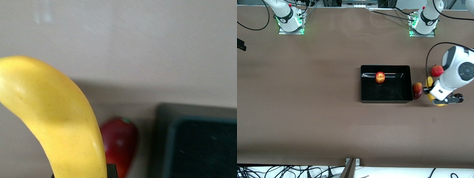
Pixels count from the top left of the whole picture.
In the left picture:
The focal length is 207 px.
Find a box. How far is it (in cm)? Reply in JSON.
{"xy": [215, 154], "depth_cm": 30.4}
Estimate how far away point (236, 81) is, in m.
0.28
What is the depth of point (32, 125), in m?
0.12
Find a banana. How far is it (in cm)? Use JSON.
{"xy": [61, 122], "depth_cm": 11.5}
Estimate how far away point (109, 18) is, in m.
0.27
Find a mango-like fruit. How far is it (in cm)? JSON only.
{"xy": [119, 138], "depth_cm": 25.2}
